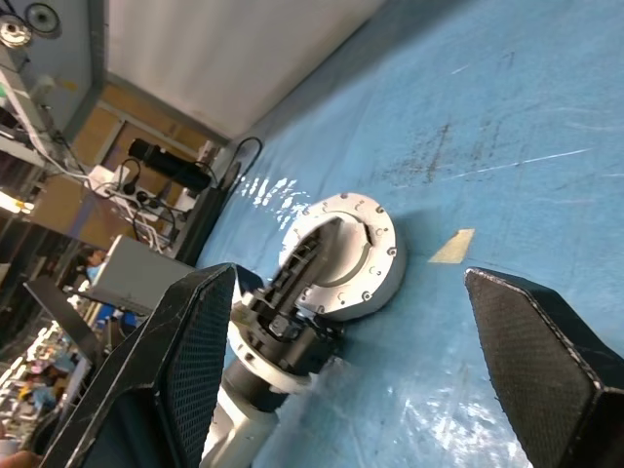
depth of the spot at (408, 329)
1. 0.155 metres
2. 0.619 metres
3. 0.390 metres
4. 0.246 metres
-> 4
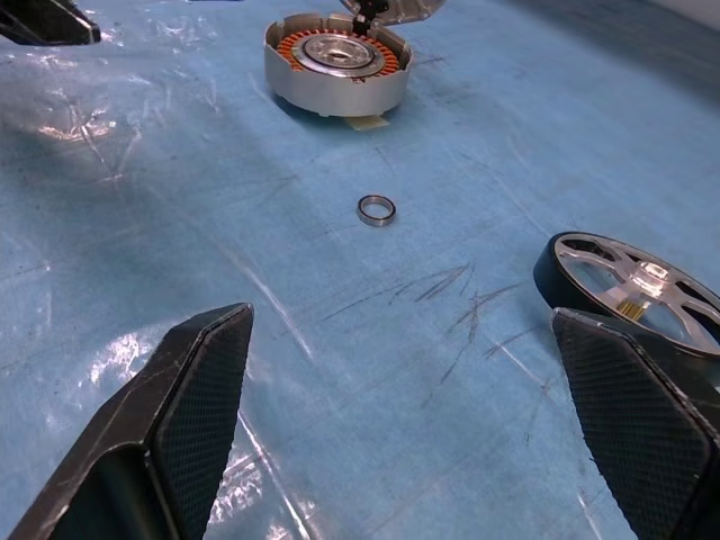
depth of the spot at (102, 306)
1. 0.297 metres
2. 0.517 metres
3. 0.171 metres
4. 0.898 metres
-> 3
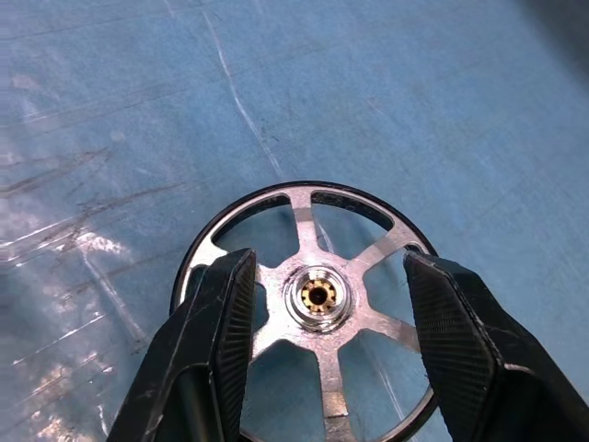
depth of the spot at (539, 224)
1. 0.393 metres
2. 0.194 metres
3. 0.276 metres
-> 2
